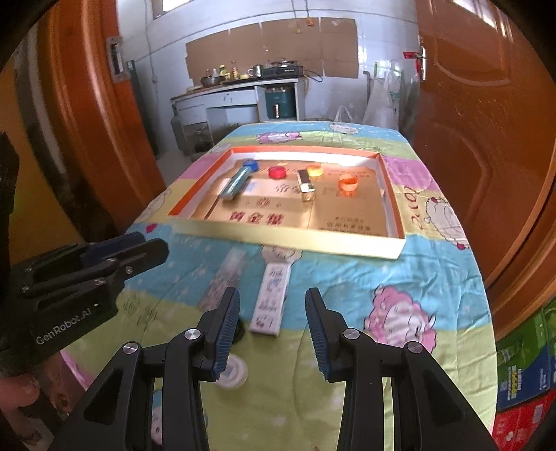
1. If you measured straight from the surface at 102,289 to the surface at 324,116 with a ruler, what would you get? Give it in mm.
2219 millimeters
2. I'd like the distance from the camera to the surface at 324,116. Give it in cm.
183.6 centimeters
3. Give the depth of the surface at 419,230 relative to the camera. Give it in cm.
24.2 centimeters
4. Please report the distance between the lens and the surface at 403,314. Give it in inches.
6.7 inches
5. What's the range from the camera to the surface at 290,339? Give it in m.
0.173 meters
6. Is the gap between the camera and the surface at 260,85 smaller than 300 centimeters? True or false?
True
